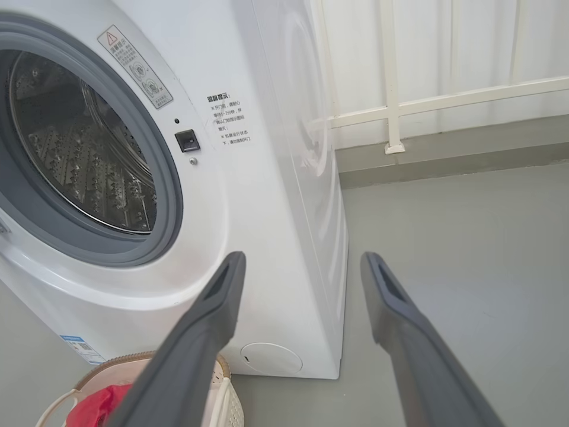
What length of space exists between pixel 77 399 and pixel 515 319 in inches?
28.62

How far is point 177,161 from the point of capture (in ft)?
1.045

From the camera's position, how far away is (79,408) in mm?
390

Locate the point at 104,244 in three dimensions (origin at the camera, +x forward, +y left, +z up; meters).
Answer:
(0.461, 0.283, -0.048)

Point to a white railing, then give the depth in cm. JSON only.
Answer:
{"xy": [478, 88], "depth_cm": 88.0}

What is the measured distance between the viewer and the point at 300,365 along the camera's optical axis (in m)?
0.449

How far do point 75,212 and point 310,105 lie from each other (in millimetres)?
423

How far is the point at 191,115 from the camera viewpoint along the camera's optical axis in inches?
11.24

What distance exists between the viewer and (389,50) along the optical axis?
0.836 meters

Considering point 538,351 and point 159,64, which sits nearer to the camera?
point 159,64

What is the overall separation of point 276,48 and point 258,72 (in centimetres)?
7.3

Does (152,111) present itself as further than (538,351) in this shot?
No

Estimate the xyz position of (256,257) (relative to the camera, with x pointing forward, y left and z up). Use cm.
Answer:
(34.3, 3.2, -5.1)

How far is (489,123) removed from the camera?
97.8 cm

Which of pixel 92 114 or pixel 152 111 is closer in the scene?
pixel 152 111

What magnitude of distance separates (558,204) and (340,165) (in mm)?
605

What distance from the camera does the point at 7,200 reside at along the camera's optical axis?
40.9cm

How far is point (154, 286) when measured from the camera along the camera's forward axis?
44.7cm
